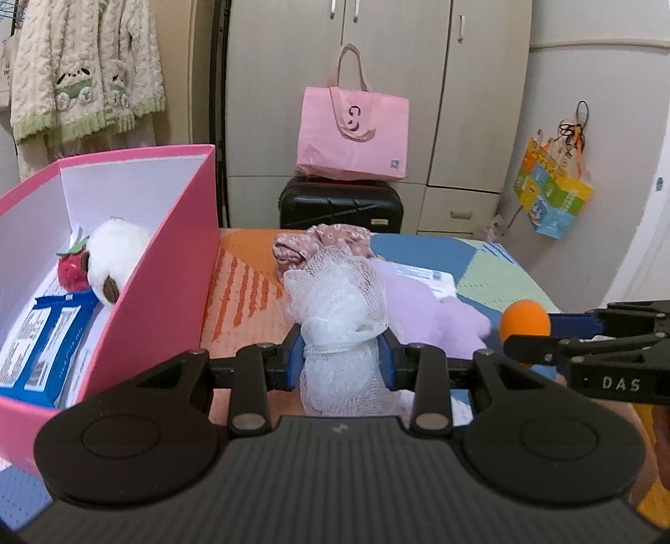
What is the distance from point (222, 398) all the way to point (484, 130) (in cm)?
113.9

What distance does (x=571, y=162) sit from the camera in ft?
2.192

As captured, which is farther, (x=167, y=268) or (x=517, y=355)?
(x=517, y=355)

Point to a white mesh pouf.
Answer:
(335,293)

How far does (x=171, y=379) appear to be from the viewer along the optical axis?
7.8 cm

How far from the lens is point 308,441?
0.052 meters

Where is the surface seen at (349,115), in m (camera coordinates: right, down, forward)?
(0.032, -0.408, 0.828)

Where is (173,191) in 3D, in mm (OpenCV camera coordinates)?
(-170, -69, 287)

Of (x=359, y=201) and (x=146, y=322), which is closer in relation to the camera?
(x=146, y=322)

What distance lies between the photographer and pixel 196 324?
0.663 ft

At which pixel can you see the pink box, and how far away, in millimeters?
[168, 260], 143 millimeters

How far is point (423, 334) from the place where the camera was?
0.202 meters

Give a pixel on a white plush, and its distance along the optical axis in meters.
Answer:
(113, 255), 0.177 meters

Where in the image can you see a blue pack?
(42, 335)

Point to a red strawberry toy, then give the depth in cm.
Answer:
(73,272), 20.4 cm

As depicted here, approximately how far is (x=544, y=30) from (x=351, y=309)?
50.40 inches

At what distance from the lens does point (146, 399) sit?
0.059 metres

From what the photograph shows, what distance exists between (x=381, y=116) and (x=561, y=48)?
72.0 centimetres

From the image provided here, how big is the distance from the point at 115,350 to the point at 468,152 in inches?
45.55

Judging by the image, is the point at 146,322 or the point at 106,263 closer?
the point at 146,322

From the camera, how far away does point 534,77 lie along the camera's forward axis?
0.847m

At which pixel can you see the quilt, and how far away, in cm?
(247, 301), 25.6 cm

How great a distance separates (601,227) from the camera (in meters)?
0.600
